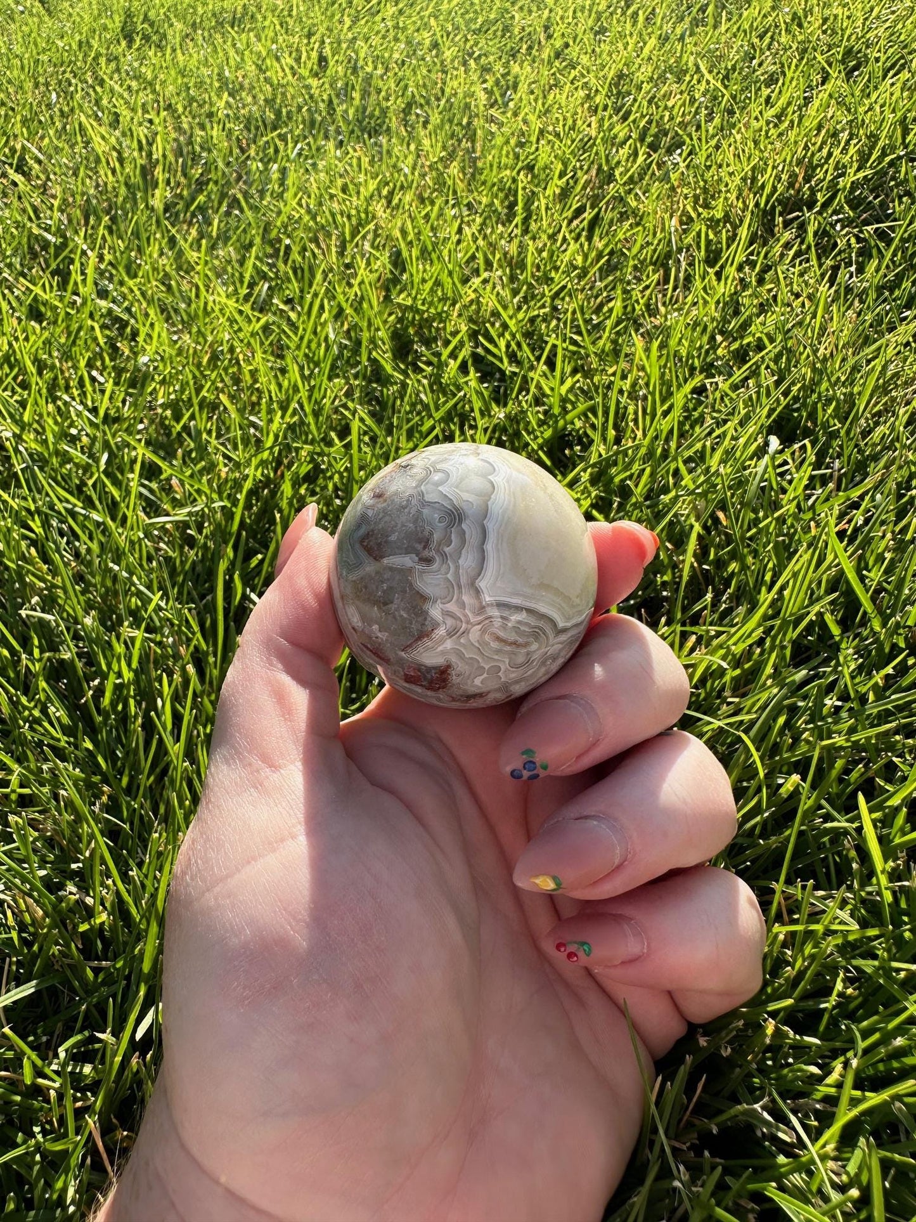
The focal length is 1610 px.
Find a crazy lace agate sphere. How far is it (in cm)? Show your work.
Location: (463, 574)
Edges: (336, 535), (590, 616)
Span in the image = √((590 - 336)² + (616 - 535)²) = 267 px
Actual span ≈ 5.0 cm
Depth = focal length × actual span / span in the image = 1610 × 5.0 / 267 = 30.1 cm
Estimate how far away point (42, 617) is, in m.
0.365
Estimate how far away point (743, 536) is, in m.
0.377
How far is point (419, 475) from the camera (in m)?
0.307
